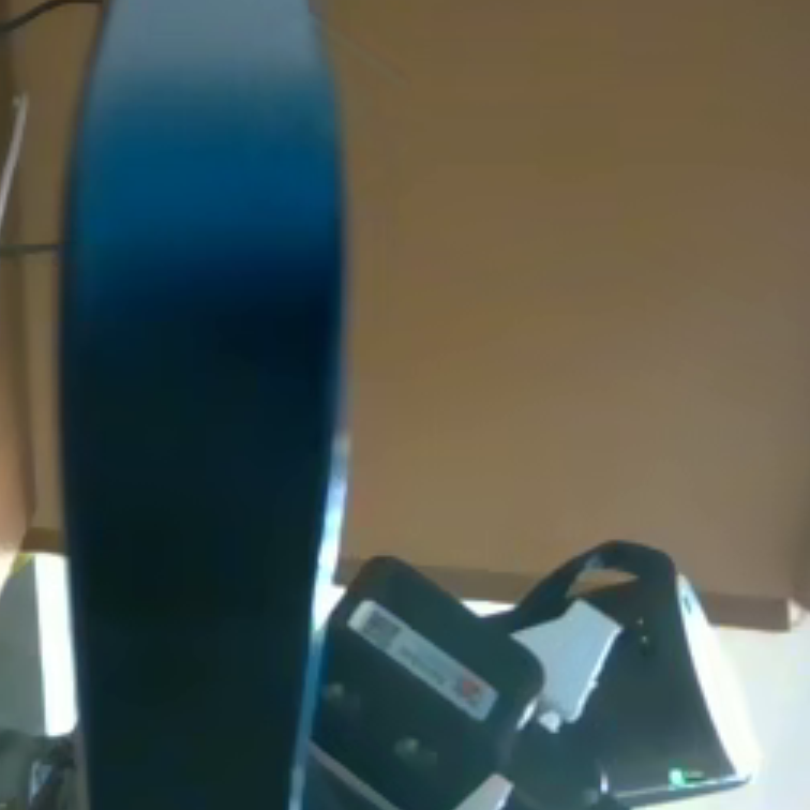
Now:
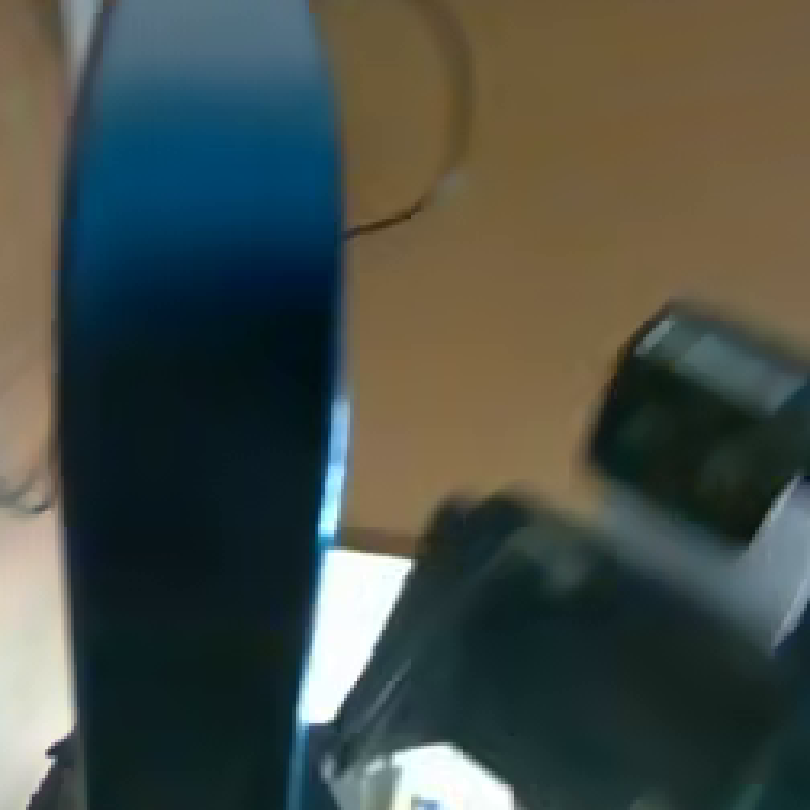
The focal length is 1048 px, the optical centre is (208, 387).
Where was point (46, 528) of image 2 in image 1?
out of view
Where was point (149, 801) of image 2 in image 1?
on the gripper
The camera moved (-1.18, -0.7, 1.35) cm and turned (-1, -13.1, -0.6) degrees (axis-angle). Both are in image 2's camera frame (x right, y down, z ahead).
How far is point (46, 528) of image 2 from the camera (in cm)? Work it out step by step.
Same point in image 1: out of view, so can't triangulate
Estimated depth ≈ 53.6 cm
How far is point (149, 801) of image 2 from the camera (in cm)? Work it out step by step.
Same point in image 1: it moves with the camera, so can't triangulate
Estimated depth ≈ 6.1 cm
